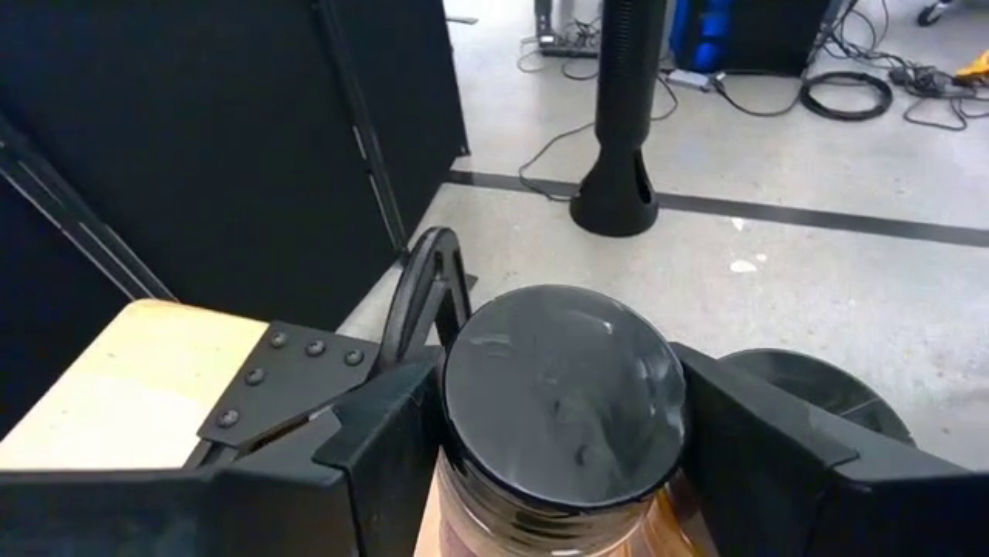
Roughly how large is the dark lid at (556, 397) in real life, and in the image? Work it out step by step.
Physical span ≈ 4.2 cm
Edges: (444, 397), (683, 397)
Span in the image = 683 - 444 = 239 px
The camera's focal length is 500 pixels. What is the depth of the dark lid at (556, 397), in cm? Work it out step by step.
Depth = focal length · physical span / span in the image = 500 · 4.2 / 239 = 8.8 cm
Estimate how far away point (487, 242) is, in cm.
140.6
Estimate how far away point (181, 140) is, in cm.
75.3
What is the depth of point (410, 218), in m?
1.413
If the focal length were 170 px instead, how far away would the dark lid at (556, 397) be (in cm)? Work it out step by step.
Depth = focal length · physical span / span in the image = 170 · 4.2 / 239 = 3.0 cm
